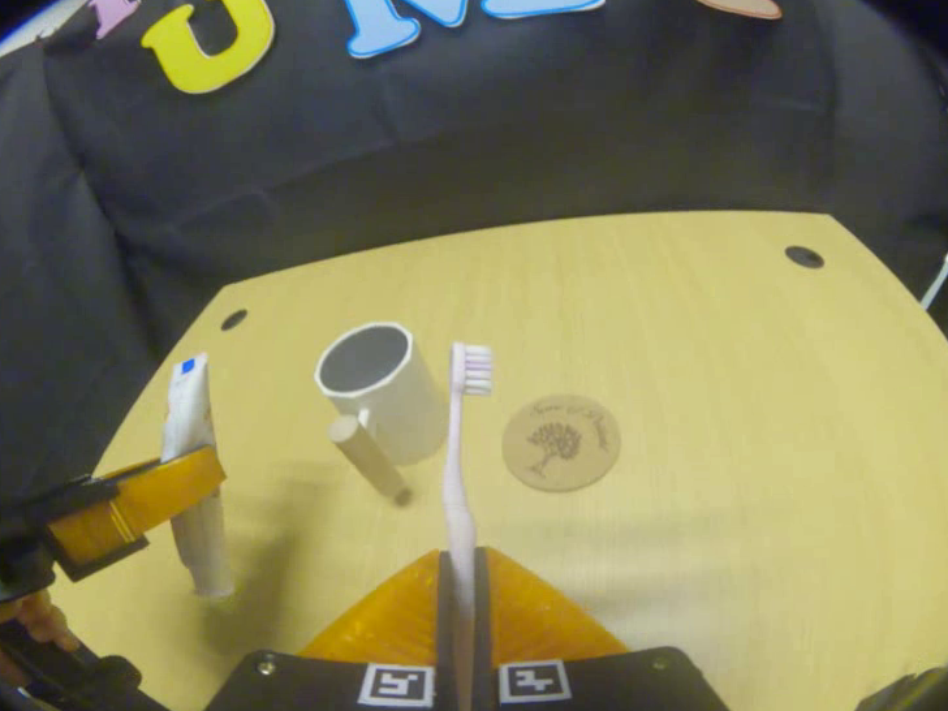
Pick the farther one: the coaster or the toothpaste.
The coaster
Does the coaster have a width larger than 45 mm?
Yes
The coaster at (x=560, y=444) to the toothpaste at (x=195, y=525), how far? (in millimeters) Roughly is fine.
Approximately 256 mm
